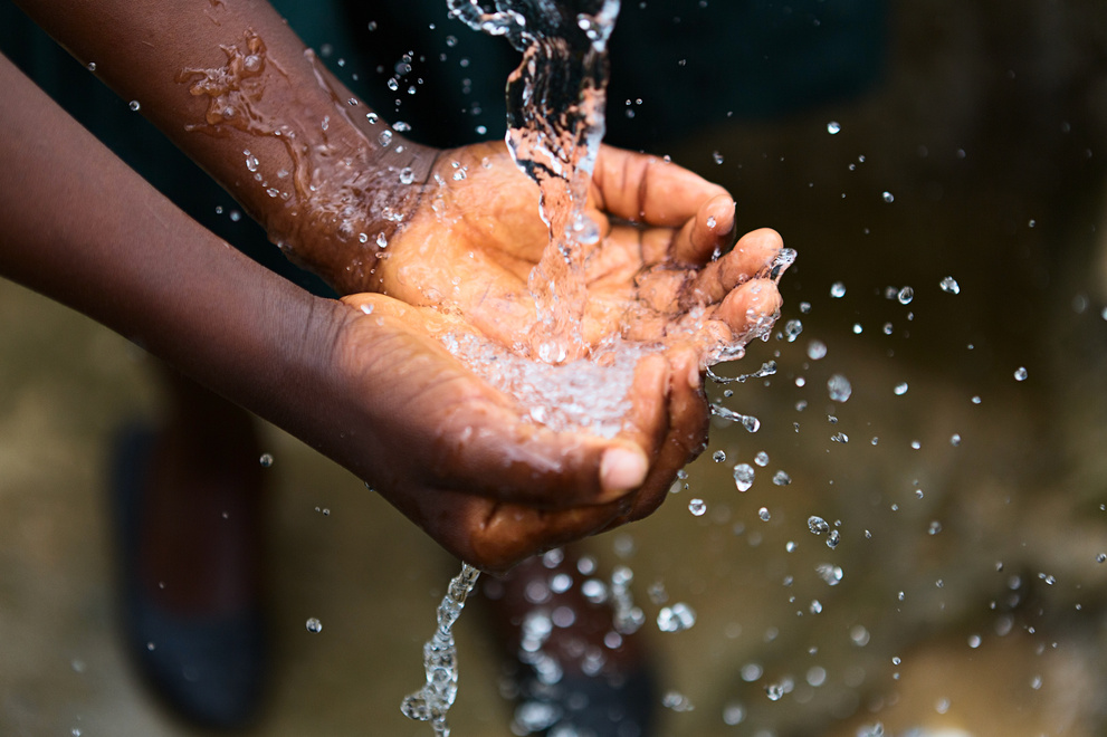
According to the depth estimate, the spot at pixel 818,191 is 911 mm from the camera.
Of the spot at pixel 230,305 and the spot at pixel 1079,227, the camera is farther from the spot at pixel 1079,227.
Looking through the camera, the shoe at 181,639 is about 909 mm away.
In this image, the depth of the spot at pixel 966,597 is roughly 945 mm.
